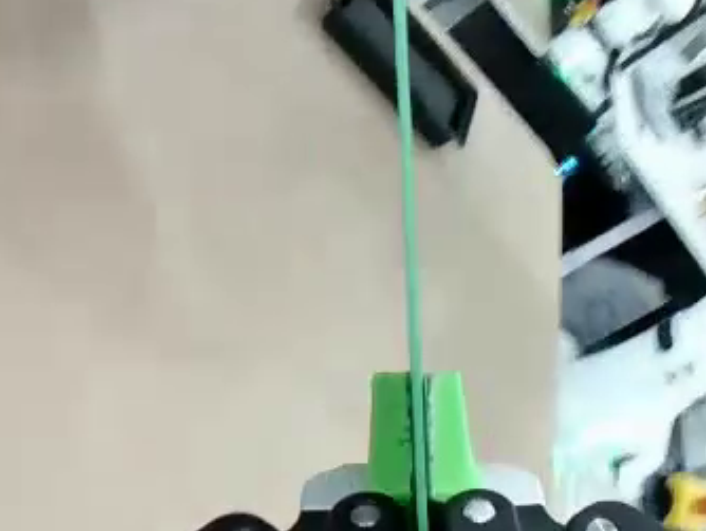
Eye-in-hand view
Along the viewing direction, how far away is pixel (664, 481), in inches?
41.6

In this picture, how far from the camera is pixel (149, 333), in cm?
38.1

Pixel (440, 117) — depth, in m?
0.748

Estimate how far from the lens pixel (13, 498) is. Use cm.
28.3

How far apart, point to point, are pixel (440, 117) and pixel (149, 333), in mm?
451

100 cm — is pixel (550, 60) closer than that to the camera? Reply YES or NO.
NO

